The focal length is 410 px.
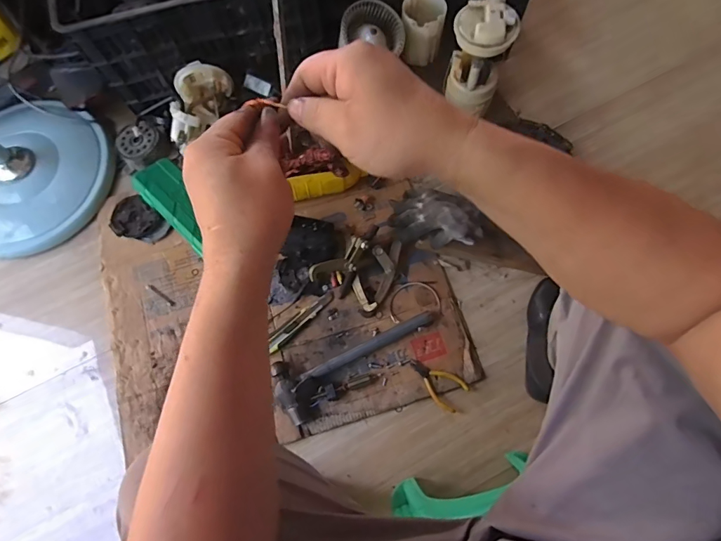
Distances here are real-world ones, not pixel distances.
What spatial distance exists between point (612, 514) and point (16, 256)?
3.815ft

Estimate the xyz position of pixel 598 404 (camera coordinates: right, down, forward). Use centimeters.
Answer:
(22.3, 12.6, 38.7)

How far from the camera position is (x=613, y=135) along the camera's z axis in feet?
3.298

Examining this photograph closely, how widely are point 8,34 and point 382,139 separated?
113.1cm

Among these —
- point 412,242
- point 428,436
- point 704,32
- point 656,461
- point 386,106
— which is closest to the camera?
point 386,106

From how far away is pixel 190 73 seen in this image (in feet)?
2.874

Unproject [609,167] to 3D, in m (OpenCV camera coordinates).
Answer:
(0.625, -0.258, 1.037)

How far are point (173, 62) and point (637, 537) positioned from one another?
108.1 centimetres

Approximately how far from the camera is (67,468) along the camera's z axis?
0.786 meters

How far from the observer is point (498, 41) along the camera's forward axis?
77.6cm

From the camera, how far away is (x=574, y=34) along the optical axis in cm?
106.1

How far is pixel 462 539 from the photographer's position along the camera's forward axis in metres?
0.444

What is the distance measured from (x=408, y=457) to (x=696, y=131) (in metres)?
1.040

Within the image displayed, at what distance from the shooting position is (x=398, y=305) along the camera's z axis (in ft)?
2.763

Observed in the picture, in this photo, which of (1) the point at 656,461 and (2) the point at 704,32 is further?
(2) the point at 704,32

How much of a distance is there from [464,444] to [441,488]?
87 millimetres

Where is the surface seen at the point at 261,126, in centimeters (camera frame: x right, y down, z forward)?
(-7.1, -10.3, 29.5)

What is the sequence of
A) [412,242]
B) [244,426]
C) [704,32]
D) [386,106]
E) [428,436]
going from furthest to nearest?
[704,32] → [412,242] → [428,436] → [244,426] → [386,106]

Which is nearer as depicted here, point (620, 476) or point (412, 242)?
point (620, 476)

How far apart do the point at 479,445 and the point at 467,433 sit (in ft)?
0.093

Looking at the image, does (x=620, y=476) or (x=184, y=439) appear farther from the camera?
(x=620, y=476)

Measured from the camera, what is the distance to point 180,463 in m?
0.247

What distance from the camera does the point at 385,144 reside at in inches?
9.67
